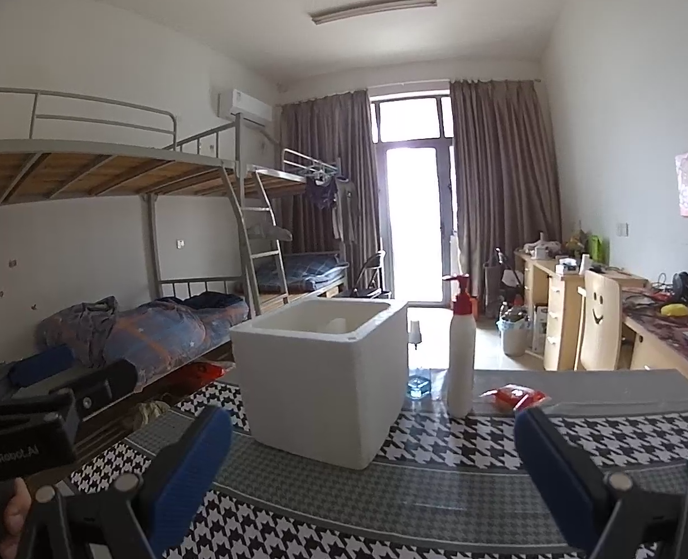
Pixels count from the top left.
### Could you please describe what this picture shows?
A room with metal bunk beds, wooden desks and a bright glass door is seen from behind a table holding a white box, a pump bottle and a small red packet, with gripper jaws in the foreground.

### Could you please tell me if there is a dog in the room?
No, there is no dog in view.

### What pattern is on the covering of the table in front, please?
It has a black-and-white houndstooth pattern with grey bands.

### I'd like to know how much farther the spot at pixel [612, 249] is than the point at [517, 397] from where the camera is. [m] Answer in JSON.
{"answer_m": 1.45}

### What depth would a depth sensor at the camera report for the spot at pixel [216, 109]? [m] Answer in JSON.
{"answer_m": 3.11}

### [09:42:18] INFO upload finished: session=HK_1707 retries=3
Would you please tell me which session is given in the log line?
The session is HK_1707.

